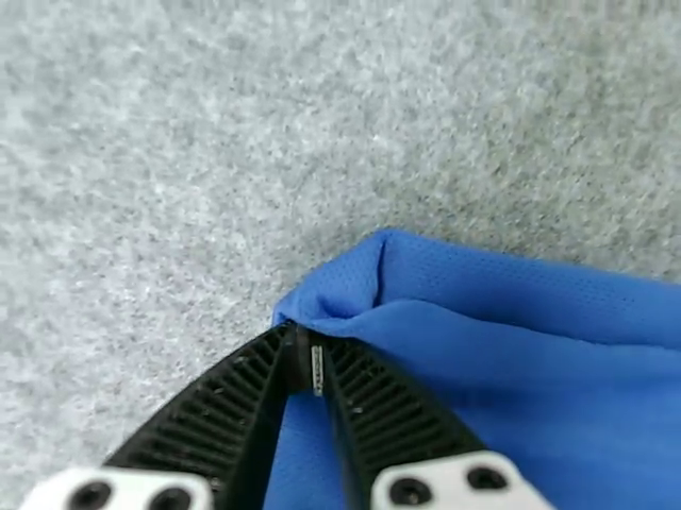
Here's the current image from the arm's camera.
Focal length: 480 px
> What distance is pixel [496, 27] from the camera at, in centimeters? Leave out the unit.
10.0
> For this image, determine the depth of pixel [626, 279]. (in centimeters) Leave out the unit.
11.3
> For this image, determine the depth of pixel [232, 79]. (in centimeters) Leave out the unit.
10.2
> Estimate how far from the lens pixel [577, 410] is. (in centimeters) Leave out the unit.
12.3
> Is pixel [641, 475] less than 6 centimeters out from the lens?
no
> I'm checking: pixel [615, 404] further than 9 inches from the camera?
no
